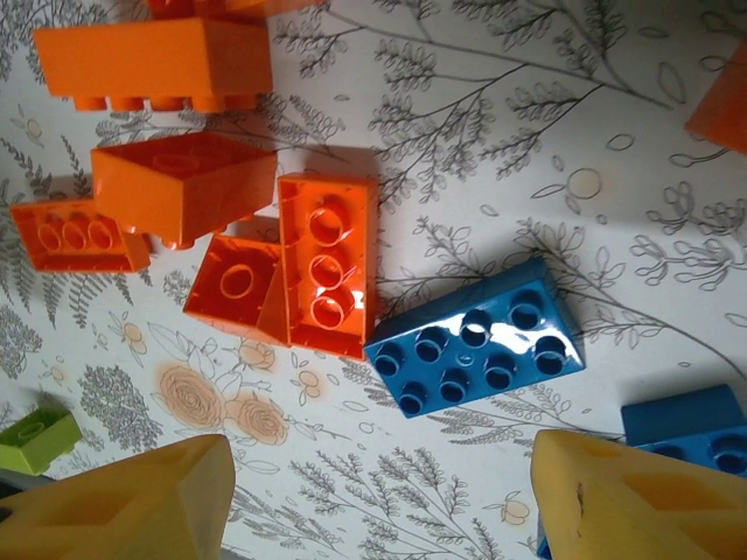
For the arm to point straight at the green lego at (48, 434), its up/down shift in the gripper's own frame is 12.1cm down.
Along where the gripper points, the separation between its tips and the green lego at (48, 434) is 13.1cm.
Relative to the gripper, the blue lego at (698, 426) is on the right.
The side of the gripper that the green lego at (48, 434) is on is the left.
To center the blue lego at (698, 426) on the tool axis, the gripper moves 9.1cm right and 2.1cm down.
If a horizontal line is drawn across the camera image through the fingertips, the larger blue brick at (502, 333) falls above it.
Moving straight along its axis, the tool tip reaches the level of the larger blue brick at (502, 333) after 4.6cm.
